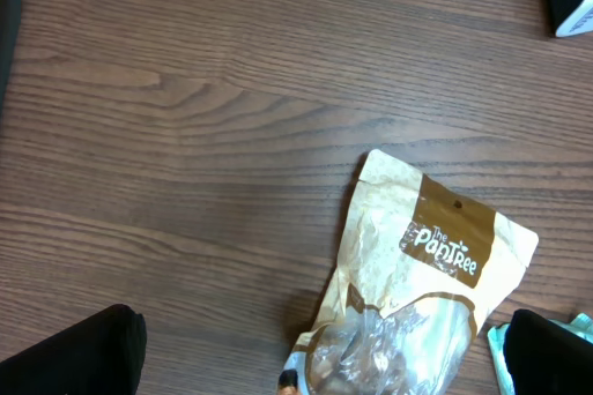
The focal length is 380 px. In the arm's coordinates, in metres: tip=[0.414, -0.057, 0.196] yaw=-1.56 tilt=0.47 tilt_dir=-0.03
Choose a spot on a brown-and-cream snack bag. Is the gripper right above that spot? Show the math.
Brown-and-cream snack bag: pixel (436, 253)
Going straight down, the gripper lands at: (311, 242)
Offset right in the image: about 0.086 m
Offset up in the image: about -0.004 m
Image right, in the arm's axes = (cos(yaw), sin(yaw)) = (cos(-1.56), sin(-1.56)) = (0.011, -1.000)
Image up, in the arm's axes = (-sin(yaw), cos(yaw)) = (1.000, 0.011)
Move = offset right * image right + offset up * image up = 0.086 * (0.011, -1.000) + (-0.004) * (1.000, 0.011) = (-0.003, -0.086) m
Target = tip + move = (0.414, -0.057) + (-0.003, -0.086) = (0.411, -0.143) m
Length of the move = sqrt((-0.003)^2 + (-0.086)^2) = 0.086 m
Lined up (within 0.02 m)? 0.086 >= 0.02, so no
